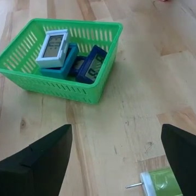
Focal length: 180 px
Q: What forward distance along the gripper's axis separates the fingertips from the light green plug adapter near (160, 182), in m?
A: 0.017
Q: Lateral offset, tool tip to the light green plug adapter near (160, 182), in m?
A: 0.038 right
